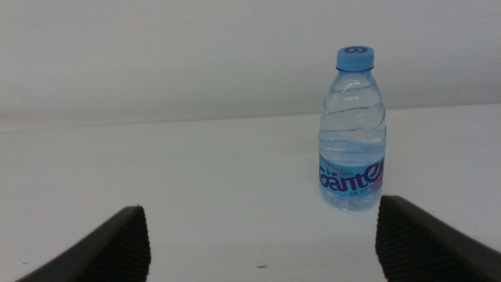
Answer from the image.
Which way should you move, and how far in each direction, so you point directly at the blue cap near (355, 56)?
8.5 cm to the right; 3.6 cm up
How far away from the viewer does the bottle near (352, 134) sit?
32.8 cm
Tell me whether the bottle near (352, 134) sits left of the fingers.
no
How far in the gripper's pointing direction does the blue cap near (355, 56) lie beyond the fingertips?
21.5 cm
